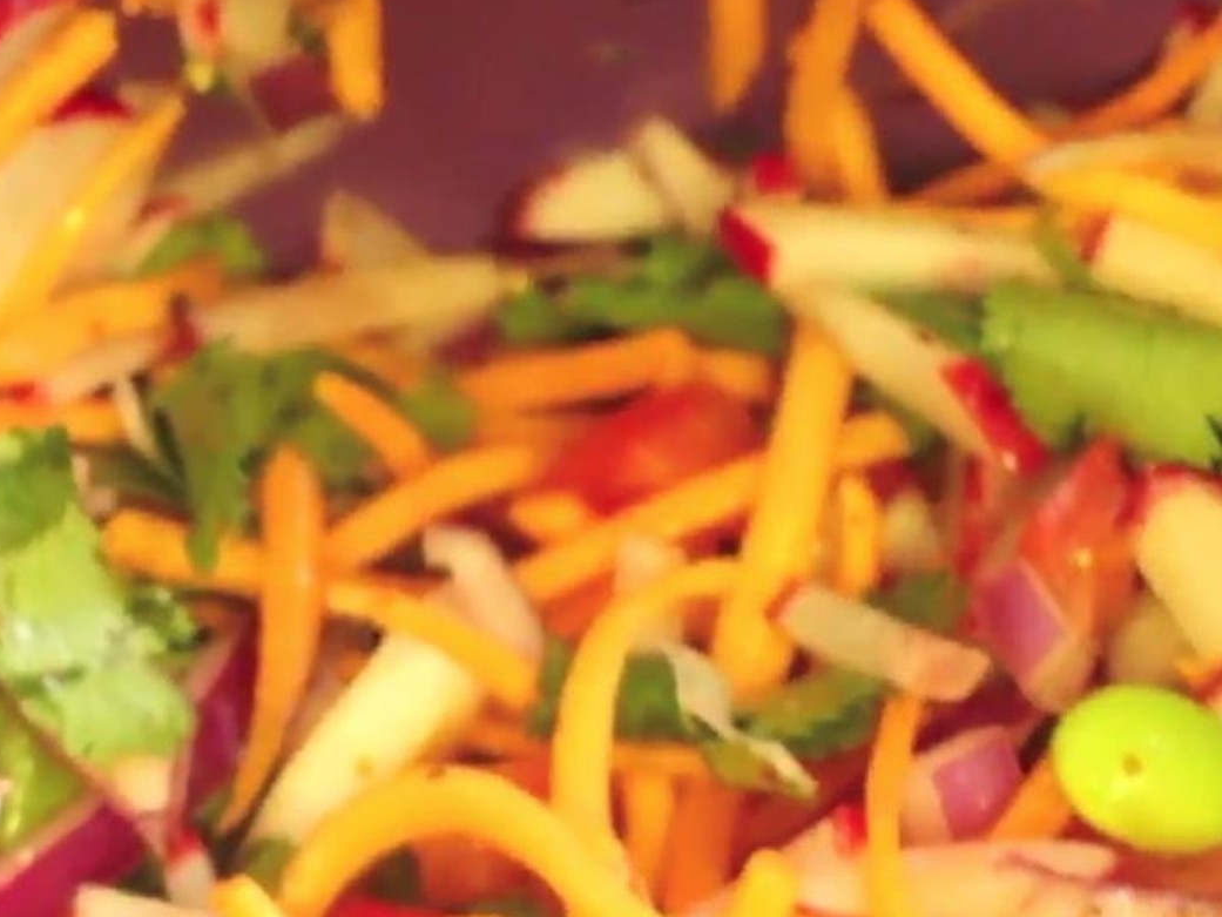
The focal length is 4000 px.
Q: What is the direct line distance between the surface at (x=486, y=167) and the tomato piece at (x=654, y=445)?
A: In the real scene, the surface at (x=486, y=167) and the tomato piece at (x=654, y=445) are separated by 1.4 inches, point to point.
Q: What depth does the camera see the chopped cilantro at (x=655, y=299) at?
A: The distance between the camera and the chopped cilantro at (x=655, y=299) comes out to 12.6 inches.
Q: For this image, determine the depth of the orange carrot julienne at (x=282, y=617).
A: From the viewpoint of this photo, the orange carrot julienne at (x=282, y=617) is 12.0 inches away.
Q: So how far away from us is the tomato piece at (x=654, y=445) in this picture?
A: The range from the camera to the tomato piece at (x=654, y=445) is 12.3 inches.
Q: The green leafy garnish at (x=60, y=605): more than 6 inches from the lens or not? (yes/no)
A: yes
Q: Estimate how far from the lens the surface at (x=477, y=29) is.
A: Along the camera's viewing axis, the surface at (x=477, y=29) is 12.9 inches out.
